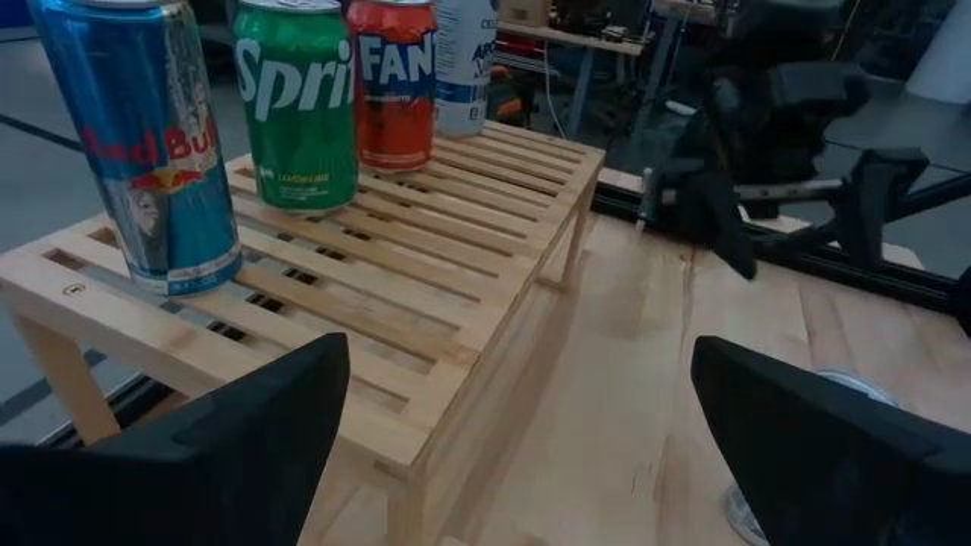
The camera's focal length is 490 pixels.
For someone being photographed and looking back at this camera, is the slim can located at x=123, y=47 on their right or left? right
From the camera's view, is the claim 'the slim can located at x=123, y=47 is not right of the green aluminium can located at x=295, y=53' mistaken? no
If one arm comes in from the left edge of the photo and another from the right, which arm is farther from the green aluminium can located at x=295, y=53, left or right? right
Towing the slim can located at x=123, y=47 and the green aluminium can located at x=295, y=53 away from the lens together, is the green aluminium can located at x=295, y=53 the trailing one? no
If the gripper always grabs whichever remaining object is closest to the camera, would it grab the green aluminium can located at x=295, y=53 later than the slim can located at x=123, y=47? yes
